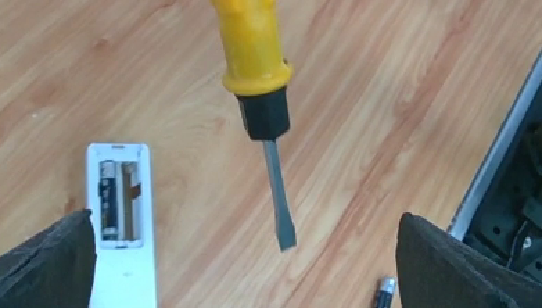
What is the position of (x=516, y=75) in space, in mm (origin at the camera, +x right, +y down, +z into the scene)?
(201, -65, 498)

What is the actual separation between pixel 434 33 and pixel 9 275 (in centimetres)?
43.6

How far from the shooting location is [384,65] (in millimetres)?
453

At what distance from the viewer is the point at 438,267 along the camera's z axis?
0.117 metres

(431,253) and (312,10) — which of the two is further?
(312,10)

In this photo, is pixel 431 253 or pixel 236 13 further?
pixel 236 13

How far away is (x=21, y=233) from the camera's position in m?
0.326

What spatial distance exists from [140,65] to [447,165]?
0.756ft

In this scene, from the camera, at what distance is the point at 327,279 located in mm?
382

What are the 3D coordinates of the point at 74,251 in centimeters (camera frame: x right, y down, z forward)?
(-4.3, 2.1, 12.9)

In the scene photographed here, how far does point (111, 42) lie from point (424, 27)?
0.247m

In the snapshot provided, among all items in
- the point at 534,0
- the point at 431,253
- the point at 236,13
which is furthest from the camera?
the point at 534,0

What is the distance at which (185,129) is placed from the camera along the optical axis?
380 millimetres

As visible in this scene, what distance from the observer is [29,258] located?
0.108m

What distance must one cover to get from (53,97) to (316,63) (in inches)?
7.20

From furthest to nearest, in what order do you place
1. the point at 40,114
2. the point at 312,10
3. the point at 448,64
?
the point at 448,64
the point at 312,10
the point at 40,114

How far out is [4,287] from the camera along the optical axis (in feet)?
0.309

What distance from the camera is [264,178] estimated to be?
0.389 metres

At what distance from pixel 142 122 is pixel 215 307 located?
121 millimetres

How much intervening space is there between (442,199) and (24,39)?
0.301 metres

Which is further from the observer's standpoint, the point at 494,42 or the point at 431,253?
the point at 494,42

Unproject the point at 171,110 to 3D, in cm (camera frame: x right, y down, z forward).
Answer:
(-6.4, -2.8, 38.1)

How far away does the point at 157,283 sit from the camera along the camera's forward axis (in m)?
0.343
